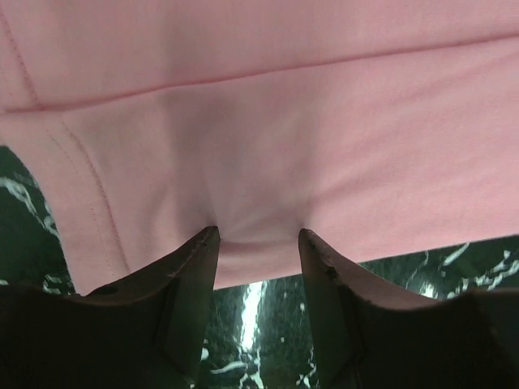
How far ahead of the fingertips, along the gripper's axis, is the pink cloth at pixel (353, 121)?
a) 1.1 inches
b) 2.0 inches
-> a
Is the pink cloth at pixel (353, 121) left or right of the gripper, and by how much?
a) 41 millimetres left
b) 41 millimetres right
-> b
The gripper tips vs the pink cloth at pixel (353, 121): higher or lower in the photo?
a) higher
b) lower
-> b
